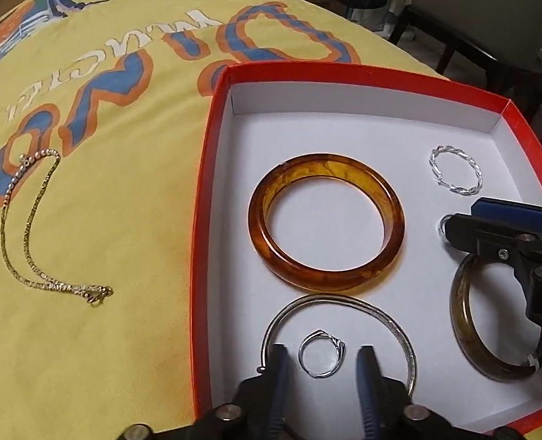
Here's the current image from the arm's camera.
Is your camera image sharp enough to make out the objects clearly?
Yes, mostly sharp
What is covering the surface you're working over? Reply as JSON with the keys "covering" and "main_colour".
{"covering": "cloth", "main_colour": "yellow"}
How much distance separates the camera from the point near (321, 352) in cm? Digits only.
11.9
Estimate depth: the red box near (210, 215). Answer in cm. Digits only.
13.1
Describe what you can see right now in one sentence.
A white box with a red rim holds several rings and bangles, including an amber-brown one, while a thin chain lies beside it on a yellow cloth with blue and orange designs, and dark gripper parts show at the edges.
